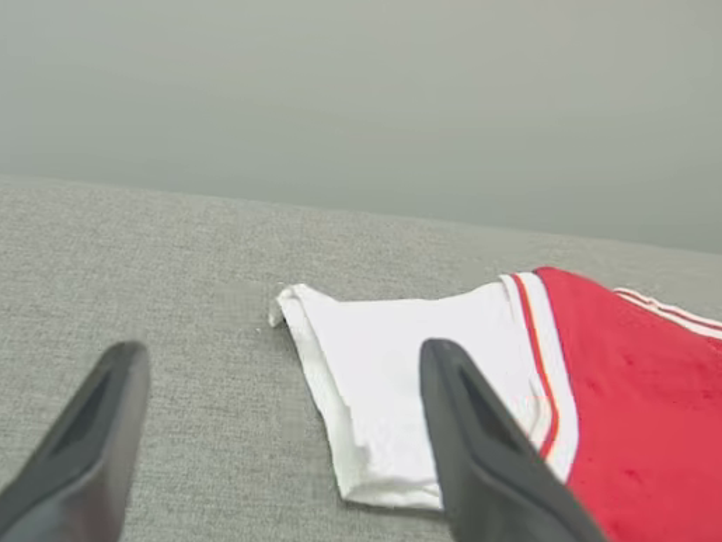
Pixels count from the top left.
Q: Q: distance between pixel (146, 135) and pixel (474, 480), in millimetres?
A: 615
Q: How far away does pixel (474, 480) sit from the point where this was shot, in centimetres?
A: 8.2
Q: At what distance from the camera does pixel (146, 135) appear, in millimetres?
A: 637
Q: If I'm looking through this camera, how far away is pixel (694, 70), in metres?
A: 0.618
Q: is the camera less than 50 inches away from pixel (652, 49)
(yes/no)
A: Yes.
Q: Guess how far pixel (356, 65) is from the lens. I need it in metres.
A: 0.608
